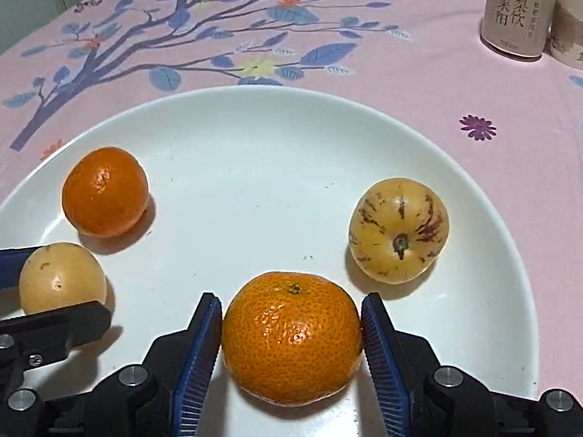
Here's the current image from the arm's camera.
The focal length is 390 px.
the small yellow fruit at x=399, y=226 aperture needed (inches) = 1.5
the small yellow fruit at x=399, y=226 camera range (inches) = 5.5
